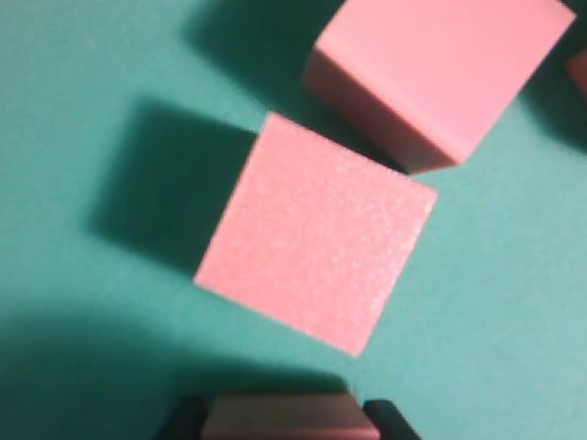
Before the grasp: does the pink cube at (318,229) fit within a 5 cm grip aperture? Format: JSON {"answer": true}
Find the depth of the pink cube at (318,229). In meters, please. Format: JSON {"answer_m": 0.094}
